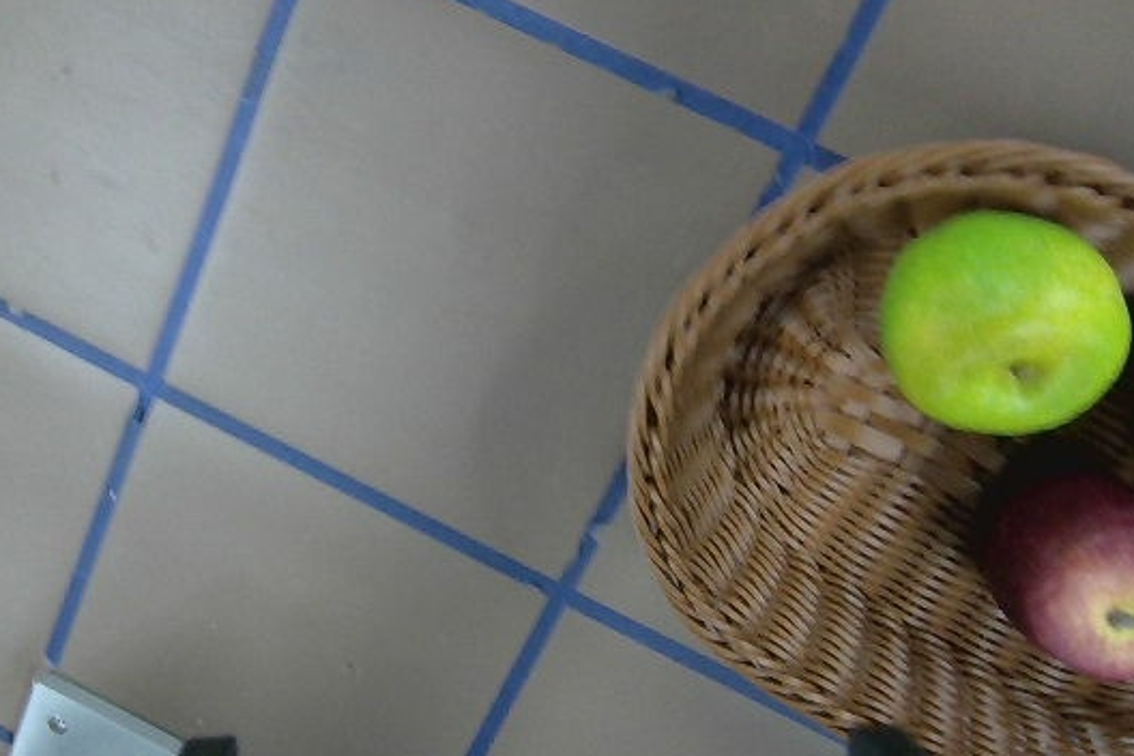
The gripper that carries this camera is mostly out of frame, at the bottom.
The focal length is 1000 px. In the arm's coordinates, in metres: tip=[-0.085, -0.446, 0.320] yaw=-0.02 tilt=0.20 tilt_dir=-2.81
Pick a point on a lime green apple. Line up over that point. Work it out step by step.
Lime green apple: at (1006, 329)
Going straight down, the gripper lands at: (620, 389)
Error right in the image: about 0.138 m
Error up in the image: about 0.040 m
Image right, in the arm's axes = (cos(yaw), sin(yaw)) = (cos(-0.02), sin(-0.02)) = (1.000, -0.020)
Image up, in the arm's axes = (-sin(yaw), cos(yaw)) = (0.020, 1.000)
Move = error right * image right + error up * image up = 0.138 * (1.000, -0.020) + 0.040 * (0.020, 1.000) = (0.139, 0.037) m
Goal = tip + move = (-0.085, -0.446) + (0.139, 0.037) = (0.054, -0.409) m
Distance to move = sqrt(0.139^2 + 0.037^2) = 0.144 m
Lined up already (within 0.02 m)? 0.144 >= 0.02, so no
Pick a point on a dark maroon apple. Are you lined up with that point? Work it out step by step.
Dark maroon apple: at (1064, 559)
Going straight down, the gripper lands at: (620, 389)
Error right in the image: about 0.173 m
Error up in the image: about -0.054 m
Image right, in the arm's axes = (cos(yaw), sin(yaw)) = (cos(-0.02), sin(-0.02)) = (1.000, -0.020)
Image up, in the arm's axes = (-sin(yaw), cos(yaw)) = (0.020, 1.000)
Move = error right * image right + error up * image up = 0.173 * (1.000, -0.020) + (-0.054) * (0.020, 1.000) = (0.172, -0.057) m
Goal = tip + move = (-0.085, -0.446) + (0.172, -0.057) = (0.087, -0.503) m
Distance to move = sqrt(0.172^2 + (-0.057)^2) = 0.181 m
Lined up (within 0.02 m)? 0.181 >= 0.02, so no
